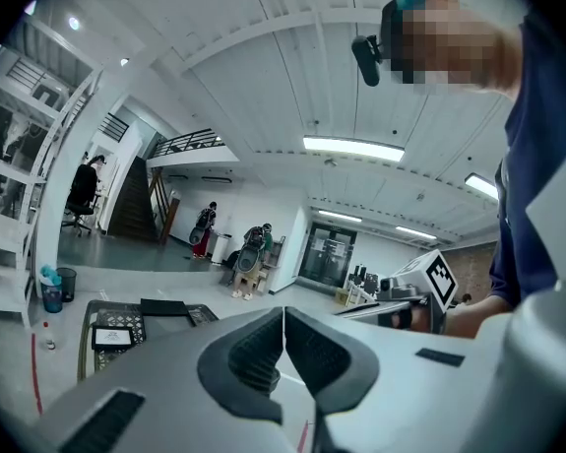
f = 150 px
closer to camera: the spot at pixel (159, 212) or the spot at pixel (155, 188)? the spot at pixel (159, 212)
How far off is the spot at pixel (166, 153) from whoever took this picture? approximately 4.66m
Judging from the image, how far is the spot at pixel (396, 129) from the spot at pixel (159, 212)? approximately 5.48m
Say whether the spot at pixel (201, 207) is located less than 3m from the camera that shot this. no
Distance from camera: which is greater, the spot at pixel (396, 129) or the spot at pixel (381, 183)? the spot at pixel (381, 183)
In this picture, how far from the camera is the spot at pixel (281, 98)? approximately 1.58m
Please determine how far apart the spot at pixel (155, 188) and the spot at pixel (381, 183) are. approximately 6.53m
